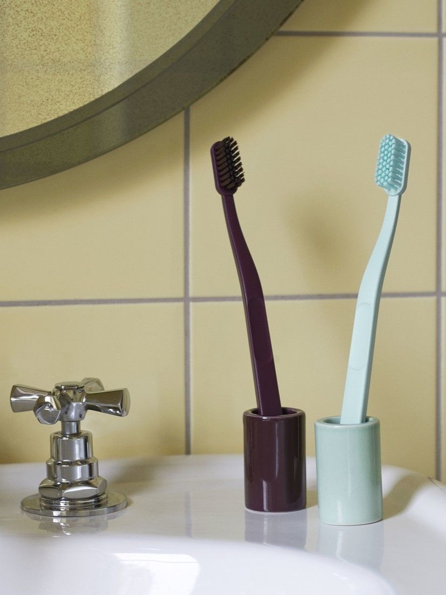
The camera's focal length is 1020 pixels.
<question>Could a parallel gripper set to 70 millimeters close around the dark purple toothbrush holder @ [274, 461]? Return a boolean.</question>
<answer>True</answer>
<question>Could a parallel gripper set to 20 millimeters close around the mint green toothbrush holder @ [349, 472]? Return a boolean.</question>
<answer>False</answer>
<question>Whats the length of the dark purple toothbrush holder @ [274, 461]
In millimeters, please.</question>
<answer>Roughly 54 millimeters at its longest.</answer>
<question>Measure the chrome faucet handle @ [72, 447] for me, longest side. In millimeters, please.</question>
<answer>around 76 millimeters</answer>
